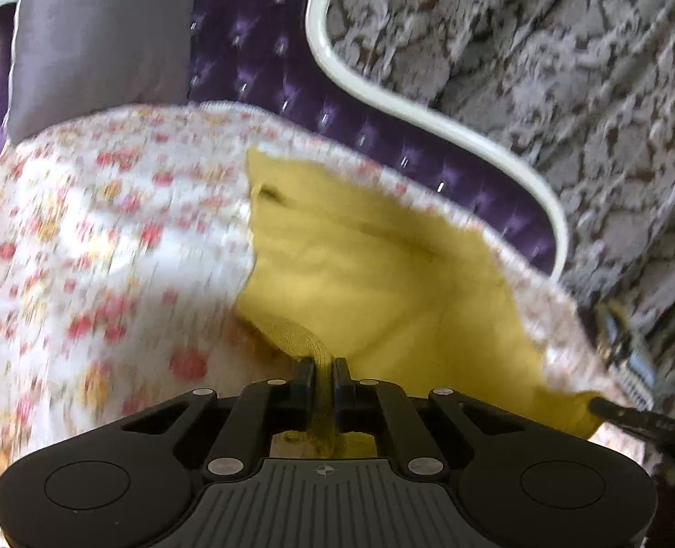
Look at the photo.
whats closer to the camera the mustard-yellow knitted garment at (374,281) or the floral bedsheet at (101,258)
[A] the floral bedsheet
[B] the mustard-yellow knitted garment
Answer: [A]
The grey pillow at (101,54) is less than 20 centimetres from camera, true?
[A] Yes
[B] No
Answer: [B]
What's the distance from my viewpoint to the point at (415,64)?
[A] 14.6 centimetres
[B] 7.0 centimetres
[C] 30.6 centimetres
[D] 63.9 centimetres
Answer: [D]
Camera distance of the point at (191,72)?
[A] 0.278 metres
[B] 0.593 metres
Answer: [B]
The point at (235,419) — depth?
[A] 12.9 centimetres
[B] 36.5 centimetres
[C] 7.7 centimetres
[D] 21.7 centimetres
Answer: [C]
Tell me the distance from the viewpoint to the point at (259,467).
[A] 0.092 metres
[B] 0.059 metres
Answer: [B]
